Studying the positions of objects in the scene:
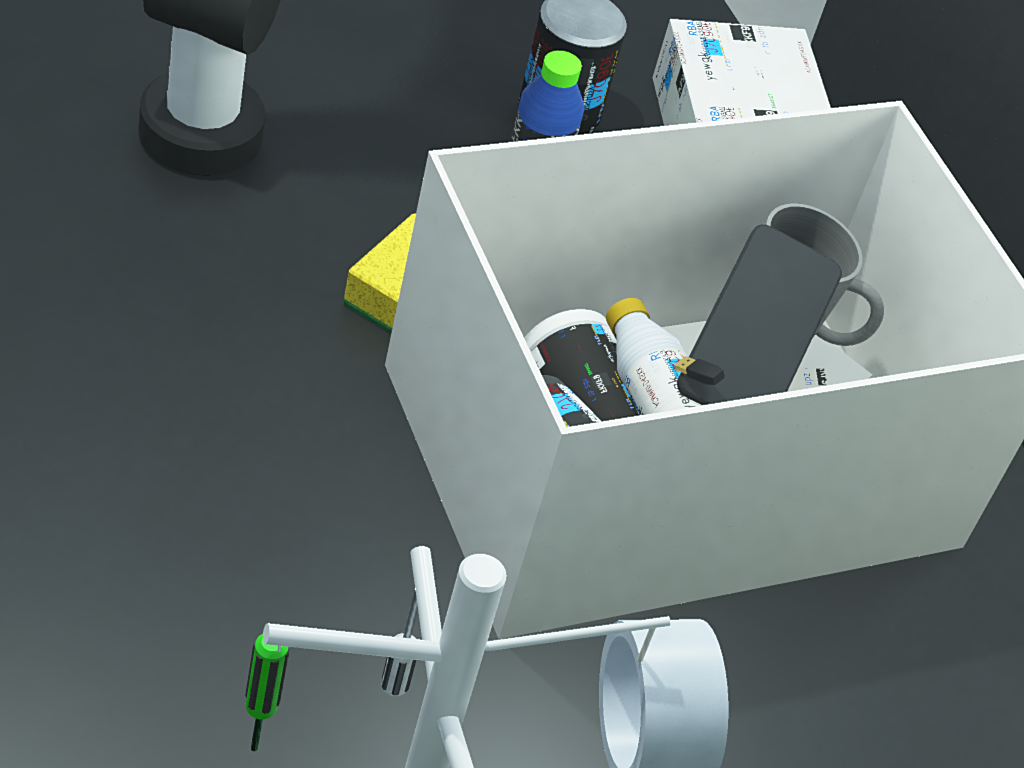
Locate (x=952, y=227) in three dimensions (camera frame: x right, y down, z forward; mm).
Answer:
(322, -114, 1524)

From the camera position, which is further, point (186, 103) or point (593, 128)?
point (593, 128)

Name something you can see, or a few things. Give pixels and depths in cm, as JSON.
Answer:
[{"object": "USB stick", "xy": [700, 370], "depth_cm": 142.9}]

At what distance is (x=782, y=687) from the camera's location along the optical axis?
146.0 centimetres

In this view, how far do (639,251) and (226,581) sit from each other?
0.409 metres

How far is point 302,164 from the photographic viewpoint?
1.729 metres

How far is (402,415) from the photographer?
1564mm

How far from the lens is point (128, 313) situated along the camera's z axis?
5.192 feet

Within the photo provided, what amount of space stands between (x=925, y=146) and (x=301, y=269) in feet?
1.612

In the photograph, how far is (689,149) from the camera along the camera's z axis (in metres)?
1.522

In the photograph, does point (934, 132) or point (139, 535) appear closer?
point (139, 535)

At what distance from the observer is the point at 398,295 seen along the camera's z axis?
5.225 ft

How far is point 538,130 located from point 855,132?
0.263m

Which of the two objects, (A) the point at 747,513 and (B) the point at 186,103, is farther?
(B) the point at 186,103

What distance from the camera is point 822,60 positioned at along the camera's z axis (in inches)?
94.46

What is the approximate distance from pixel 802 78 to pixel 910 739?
0.633 metres

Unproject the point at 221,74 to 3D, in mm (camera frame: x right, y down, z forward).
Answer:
(-229, -244, 1647)

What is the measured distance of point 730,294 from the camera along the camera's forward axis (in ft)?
4.838
